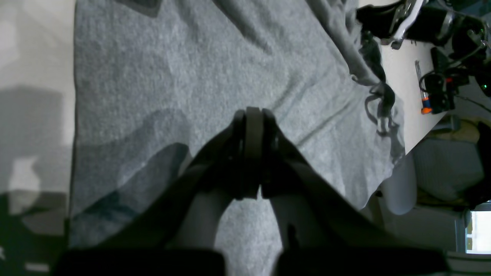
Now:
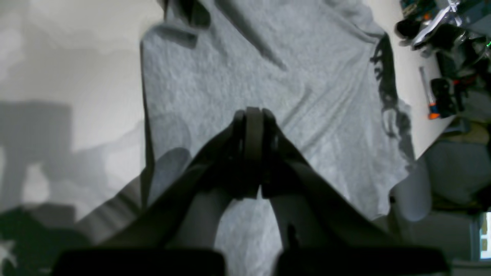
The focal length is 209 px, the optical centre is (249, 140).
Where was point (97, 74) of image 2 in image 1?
[50, 49]
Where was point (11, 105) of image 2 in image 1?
out of view
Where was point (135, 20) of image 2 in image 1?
out of view
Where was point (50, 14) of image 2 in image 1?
out of view
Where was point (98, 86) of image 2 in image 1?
[51, 63]
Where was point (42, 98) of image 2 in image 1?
out of view
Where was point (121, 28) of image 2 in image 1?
out of view
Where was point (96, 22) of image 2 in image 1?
out of view
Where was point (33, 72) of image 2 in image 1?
out of view
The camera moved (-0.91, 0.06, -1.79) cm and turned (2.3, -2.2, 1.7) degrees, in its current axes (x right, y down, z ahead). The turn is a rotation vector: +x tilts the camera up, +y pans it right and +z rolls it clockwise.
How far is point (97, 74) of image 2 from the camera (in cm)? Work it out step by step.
In image 1: (50, 49)
Lens distortion: small
Corrected for the turn = (50, 49) rotated by (-2.3, 2.2, -1.7) degrees = (65, 67)
Parallax in x = 65 - 97 = -32 px
Pixels from centre = 65 - 249 = -184 px
Depth = (focal length * move right - pixels from centre * move ahead) / parallax = (209 * (-0.91) - (-184) * (-1.79)) / (-32) = (-190.19 - 329.36) / (-32) = -519.55 / (-32) = 16.2 cm
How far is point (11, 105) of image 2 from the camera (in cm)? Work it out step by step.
In image 1: out of view, so can't triangulate
Depth by eye ~ 13.0 cm
